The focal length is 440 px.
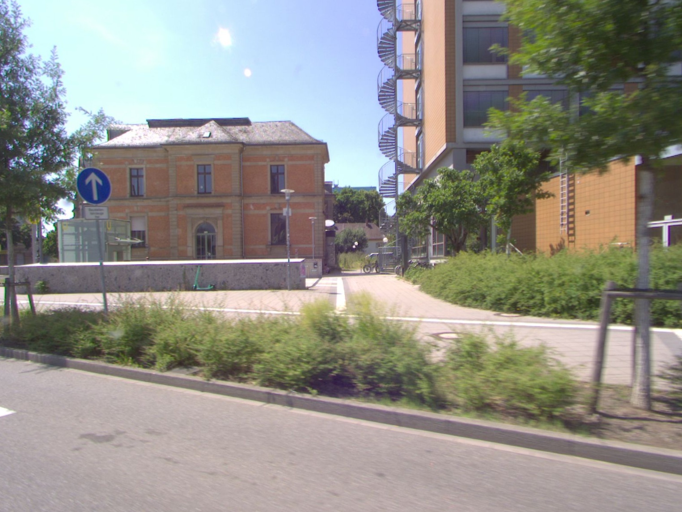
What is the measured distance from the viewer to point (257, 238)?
3818 cm

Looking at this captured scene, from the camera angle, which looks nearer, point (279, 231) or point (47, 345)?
point (47, 345)

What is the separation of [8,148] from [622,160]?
1057 cm

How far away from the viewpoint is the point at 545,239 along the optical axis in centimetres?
2282

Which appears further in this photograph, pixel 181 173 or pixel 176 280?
pixel 181 173

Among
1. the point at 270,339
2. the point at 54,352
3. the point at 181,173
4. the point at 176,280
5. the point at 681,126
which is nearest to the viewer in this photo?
the point at 681,126

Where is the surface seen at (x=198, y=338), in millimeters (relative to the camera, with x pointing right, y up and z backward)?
(-2023, -1123, -6171)

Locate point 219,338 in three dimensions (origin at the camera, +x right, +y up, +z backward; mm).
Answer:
(-1615, -1060, -5813)

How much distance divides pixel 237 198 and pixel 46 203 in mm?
27586

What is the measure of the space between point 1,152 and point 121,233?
76.7ft

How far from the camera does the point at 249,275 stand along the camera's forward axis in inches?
774

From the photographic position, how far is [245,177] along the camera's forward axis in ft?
125

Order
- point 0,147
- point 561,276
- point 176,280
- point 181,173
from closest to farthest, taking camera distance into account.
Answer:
1. point 0,147
2. point 561,276
3. point 176,280
4. point 181,173

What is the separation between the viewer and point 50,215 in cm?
1045

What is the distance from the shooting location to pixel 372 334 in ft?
17.6

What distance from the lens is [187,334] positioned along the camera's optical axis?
6465 mm

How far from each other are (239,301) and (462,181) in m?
14.8

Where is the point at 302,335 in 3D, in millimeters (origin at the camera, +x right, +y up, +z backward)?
(-498, -976, -5570)

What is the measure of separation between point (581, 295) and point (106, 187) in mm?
9513

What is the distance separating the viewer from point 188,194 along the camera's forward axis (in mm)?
37547

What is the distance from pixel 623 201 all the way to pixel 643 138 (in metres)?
16.0

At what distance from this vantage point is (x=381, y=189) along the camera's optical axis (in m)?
35.1

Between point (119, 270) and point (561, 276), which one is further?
point (119, 270)
